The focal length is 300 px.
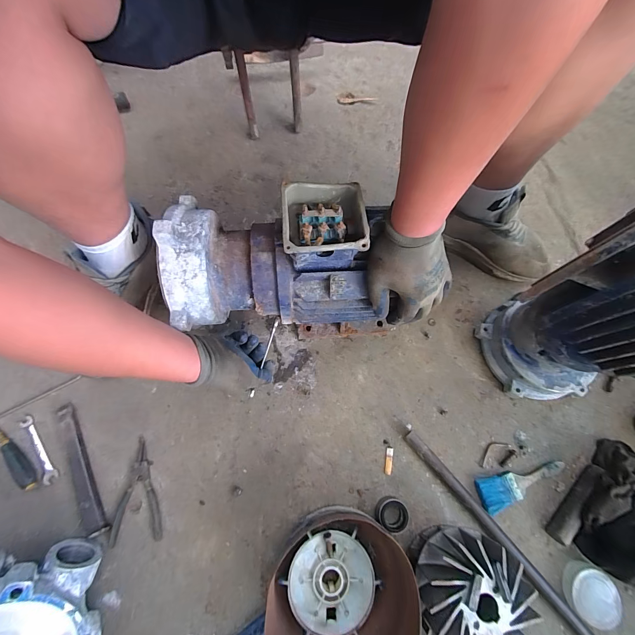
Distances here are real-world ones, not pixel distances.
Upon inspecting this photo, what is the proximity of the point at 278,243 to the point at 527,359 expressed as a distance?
1.447 feet

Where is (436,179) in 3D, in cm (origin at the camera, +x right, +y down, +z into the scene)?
(11.0, -12.7, 27.8)

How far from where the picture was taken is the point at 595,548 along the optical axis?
445mm

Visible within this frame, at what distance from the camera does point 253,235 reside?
0.442m

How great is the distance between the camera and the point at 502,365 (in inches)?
20.76

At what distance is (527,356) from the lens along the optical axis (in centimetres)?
49.1

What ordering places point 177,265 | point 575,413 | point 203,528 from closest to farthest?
point 177,265 → point 203,528 → point 575,413

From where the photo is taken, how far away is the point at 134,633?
42.2 centimetres

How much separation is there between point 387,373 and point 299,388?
0.529 feet

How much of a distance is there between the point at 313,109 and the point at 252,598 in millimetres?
988

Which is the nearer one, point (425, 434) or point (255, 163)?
point (425, 434)

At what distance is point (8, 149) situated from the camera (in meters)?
0.223

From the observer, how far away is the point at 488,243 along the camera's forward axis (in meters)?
0.559

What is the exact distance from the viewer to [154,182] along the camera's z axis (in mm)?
651

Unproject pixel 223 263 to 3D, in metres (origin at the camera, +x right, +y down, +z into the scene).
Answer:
(-0.136, -0.078, 0.436)

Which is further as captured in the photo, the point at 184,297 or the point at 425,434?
the point at 425,434

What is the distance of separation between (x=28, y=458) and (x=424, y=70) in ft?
2.376

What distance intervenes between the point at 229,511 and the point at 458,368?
17.91 inches

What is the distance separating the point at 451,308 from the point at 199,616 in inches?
25.18

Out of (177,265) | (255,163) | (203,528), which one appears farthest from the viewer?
(255,163)

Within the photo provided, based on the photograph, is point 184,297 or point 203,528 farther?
point 203,528

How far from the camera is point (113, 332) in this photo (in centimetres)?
29.3

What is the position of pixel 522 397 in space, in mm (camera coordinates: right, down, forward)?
(358, 140, 527)
